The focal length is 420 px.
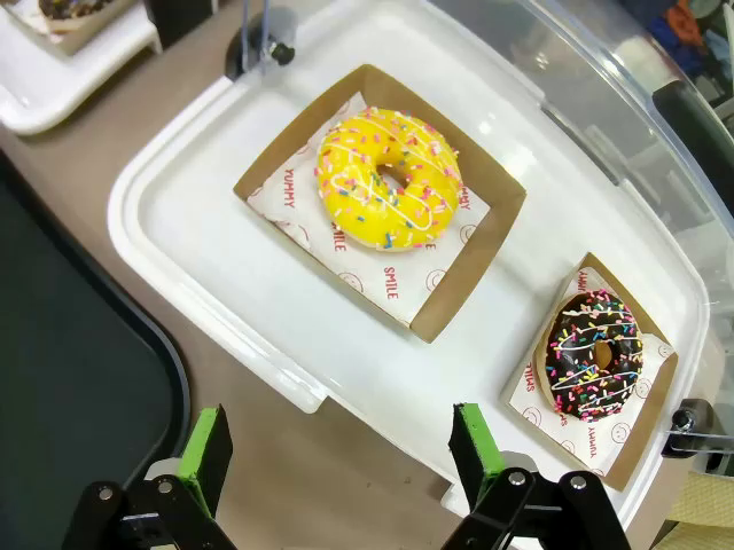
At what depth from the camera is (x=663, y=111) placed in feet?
0.313

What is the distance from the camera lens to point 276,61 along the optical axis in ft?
0.757

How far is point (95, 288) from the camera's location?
22.1cm

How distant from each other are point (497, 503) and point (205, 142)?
0.253 meters

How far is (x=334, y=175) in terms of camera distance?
0.752 feet

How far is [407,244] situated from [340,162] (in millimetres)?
62

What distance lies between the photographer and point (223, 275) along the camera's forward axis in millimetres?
238

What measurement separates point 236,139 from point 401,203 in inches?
4.67

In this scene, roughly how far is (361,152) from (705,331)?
368mm

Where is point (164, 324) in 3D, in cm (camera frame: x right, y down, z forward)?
(-12.3, 2.5, 23.1)

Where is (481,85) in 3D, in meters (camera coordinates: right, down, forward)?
(0.093, -0.162, 0.304)

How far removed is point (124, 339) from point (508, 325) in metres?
0.252

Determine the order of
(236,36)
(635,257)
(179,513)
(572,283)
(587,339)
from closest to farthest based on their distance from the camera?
(179,513), (236,36), (587,339), (572,283), (635,257)

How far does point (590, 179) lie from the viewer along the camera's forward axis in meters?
0.310

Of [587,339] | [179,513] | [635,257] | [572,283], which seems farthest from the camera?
[635,257]

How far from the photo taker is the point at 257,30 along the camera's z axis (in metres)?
0.202

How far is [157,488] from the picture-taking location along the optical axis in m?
0.084

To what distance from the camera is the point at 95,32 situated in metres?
0.234

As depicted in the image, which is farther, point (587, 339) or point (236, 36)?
point (587, 339)

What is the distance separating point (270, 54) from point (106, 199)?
143 millimetres

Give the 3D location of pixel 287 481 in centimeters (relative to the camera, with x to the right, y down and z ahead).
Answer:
(-4.9, 12.2, 23.2)

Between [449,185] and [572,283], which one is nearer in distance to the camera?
[449,185]
